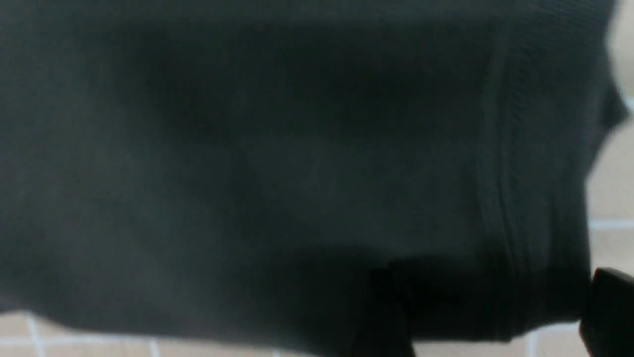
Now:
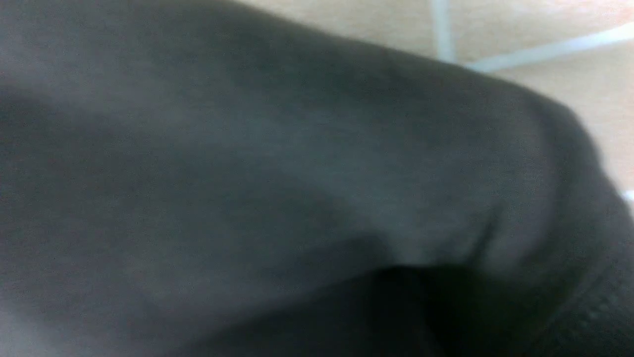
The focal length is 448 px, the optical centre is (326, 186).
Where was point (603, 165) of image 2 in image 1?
out of view
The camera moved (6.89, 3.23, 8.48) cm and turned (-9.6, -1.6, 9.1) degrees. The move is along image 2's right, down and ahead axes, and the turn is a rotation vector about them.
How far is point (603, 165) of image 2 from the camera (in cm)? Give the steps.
Match in image 1: out of view, so can't triangulate
Depth by eye ≈ 8.1 cm
